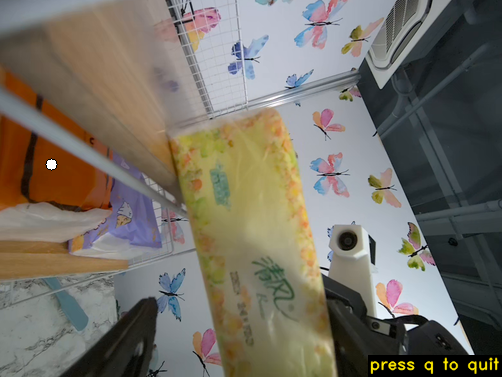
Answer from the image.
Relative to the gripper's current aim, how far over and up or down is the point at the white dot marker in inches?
5.1 in left / 1.3 in up
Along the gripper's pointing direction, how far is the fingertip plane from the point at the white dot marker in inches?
3.0 in
